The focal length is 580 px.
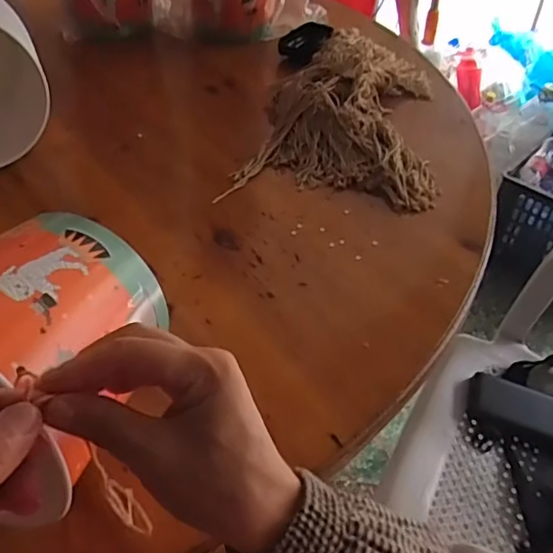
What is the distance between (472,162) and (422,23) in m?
1.05

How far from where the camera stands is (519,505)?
0.78 meters

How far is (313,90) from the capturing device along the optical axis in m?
0.70

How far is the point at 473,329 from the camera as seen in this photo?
1.52 metres

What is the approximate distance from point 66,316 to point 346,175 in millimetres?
405

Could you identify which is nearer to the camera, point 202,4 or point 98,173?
point 98,173

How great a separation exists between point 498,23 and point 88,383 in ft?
8.58

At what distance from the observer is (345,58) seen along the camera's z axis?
28.74 inches

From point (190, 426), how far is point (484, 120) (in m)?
1.78

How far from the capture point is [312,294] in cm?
52.5

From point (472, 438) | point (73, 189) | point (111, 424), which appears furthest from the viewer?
point (472, 438)

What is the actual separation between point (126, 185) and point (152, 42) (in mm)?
382

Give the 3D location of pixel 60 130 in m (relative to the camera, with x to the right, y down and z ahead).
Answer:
(-0.255, -0.172, 0.684)

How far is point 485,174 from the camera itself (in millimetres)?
667

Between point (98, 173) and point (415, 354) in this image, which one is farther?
point (98, 173)

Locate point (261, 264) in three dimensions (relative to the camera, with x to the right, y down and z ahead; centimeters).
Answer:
(-1.4, -1.2, 54.7)

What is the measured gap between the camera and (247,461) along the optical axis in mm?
245

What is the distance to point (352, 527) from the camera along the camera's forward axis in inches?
10.25

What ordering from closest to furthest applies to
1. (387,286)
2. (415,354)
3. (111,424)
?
1. (111,424)
2. (415,354)
3. (387,286)

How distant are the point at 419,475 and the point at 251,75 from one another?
0.65 metres

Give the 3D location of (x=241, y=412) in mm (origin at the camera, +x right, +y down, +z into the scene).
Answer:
(-15, 59, 253)

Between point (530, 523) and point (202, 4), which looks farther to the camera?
point (202, 4)

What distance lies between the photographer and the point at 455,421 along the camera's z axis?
2.752ft
